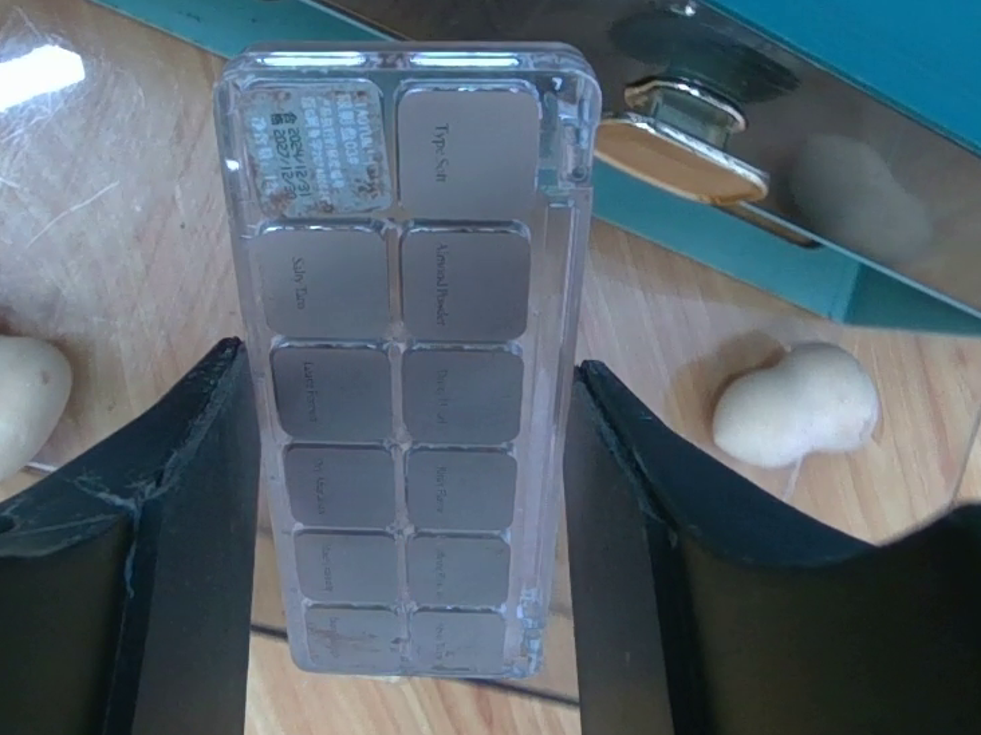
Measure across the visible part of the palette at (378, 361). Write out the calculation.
True size ≈ 5.0 cm
Edges: (252, 361), (572, 361)
Apparent size = 572 - 252 = 320 px
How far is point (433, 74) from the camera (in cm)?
11.5
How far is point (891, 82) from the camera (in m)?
0.146
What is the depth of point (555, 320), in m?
0.131
